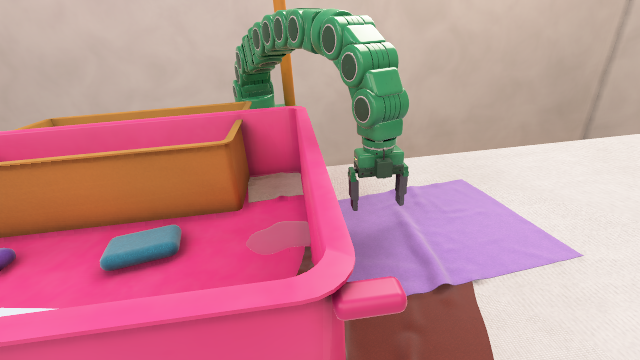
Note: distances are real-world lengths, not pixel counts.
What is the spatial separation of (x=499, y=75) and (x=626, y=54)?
1.007 meters

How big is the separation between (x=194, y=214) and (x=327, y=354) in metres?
0.559

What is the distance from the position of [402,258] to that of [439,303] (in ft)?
0.373

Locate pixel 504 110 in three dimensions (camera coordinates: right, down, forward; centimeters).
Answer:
(165.1, -62.2, 262.5)

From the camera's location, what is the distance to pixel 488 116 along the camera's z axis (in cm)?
263.2

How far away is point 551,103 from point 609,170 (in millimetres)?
2297

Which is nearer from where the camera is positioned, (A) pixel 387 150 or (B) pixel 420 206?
(A) pixel 387 150

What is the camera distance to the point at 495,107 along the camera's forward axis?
260.3cm

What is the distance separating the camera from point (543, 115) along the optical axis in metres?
2.691

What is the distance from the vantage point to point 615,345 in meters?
0.394

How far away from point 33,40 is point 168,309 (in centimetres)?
277.7

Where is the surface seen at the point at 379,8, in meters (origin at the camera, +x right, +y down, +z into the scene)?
(0.439, -1.266, 2.165)

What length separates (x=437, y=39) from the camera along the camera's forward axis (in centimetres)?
230.4

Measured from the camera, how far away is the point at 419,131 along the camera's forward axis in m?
2.618

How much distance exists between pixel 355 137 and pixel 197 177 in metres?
2.012

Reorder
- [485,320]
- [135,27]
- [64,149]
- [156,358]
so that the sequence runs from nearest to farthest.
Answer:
[156,358] < [485,320] < [64,149] < [135,27]

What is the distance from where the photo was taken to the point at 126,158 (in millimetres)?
650

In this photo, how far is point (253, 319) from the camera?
9.42 inches

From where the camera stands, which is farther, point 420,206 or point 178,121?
point 178,121

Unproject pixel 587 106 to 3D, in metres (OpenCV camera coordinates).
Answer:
(2.464, -0.677, 2.703)

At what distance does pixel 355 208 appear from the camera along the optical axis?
0.647 m

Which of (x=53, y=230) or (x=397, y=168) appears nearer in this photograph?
(x=397, y=168)

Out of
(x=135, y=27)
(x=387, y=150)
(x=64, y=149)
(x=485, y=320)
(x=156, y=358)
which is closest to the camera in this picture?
(x=156, y=358)
